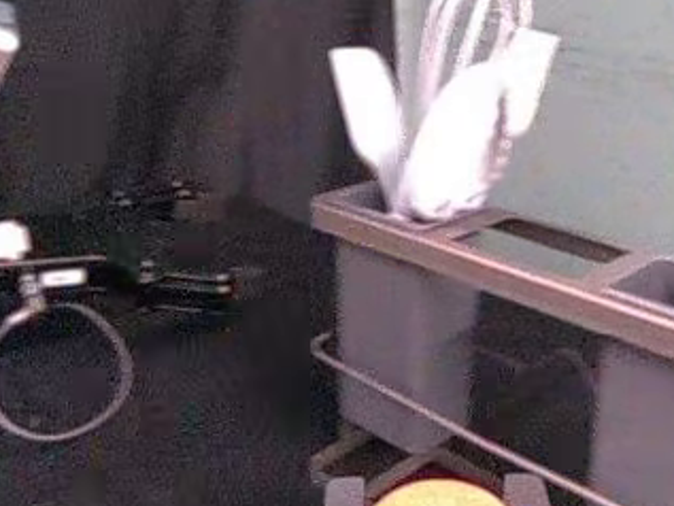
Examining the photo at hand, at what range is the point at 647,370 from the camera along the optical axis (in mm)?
305

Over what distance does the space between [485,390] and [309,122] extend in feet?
1.912

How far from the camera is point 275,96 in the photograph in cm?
105.1

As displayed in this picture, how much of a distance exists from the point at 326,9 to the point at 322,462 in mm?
674

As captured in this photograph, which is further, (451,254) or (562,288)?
(451,254)

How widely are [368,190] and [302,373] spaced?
18.8cm

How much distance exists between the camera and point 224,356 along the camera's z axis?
597mm

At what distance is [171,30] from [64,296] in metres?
0.556

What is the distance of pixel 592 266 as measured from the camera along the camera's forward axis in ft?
1.171

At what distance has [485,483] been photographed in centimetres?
46.0

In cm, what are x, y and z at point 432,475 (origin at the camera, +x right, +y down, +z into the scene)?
(5.4, 12.4, 47.4)

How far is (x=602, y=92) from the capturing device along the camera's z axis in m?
0.893

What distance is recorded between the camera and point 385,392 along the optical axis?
1.337 feet

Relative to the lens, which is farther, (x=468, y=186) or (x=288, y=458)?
(x=288, y=458)

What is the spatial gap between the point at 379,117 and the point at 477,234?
8.5 cm

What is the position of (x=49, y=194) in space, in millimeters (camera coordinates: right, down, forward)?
(-319, -66, 945)

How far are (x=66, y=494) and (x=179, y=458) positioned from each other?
62 mm

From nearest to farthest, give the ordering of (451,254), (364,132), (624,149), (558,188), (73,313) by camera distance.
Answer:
1. (451,254)
2. (364,132)
3. (73,313)
4. (624,149)
5. (558,188)

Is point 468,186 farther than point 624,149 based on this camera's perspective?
No

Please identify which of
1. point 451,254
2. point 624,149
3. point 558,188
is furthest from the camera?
point 558,188

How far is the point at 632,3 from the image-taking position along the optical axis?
84.0 centimetres

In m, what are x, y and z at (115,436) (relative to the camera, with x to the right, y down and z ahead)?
(-0.131, 0.109, 0.511)

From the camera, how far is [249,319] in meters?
0.649
